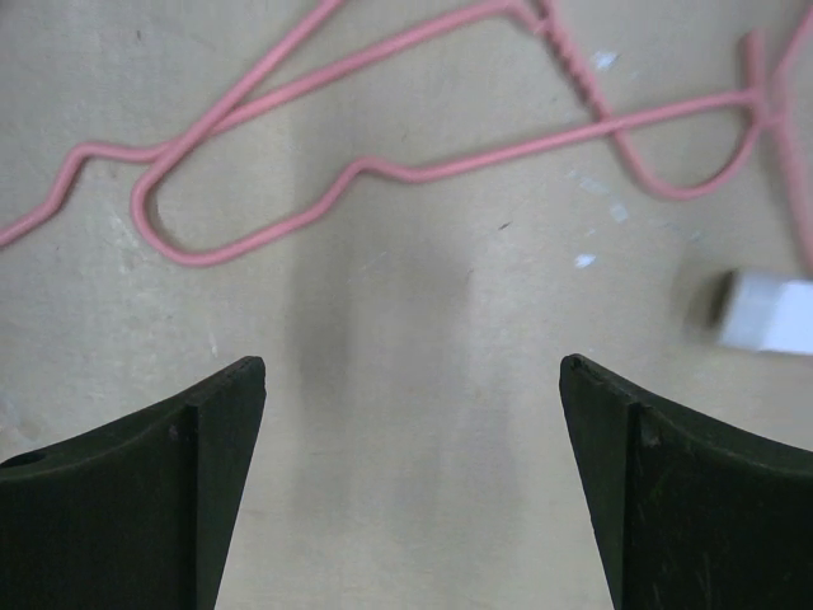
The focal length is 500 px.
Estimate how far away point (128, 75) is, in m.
0.15
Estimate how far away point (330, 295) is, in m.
0.18
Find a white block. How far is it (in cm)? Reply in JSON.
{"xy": [769, 313], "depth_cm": 19.1}
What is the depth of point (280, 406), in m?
0.19
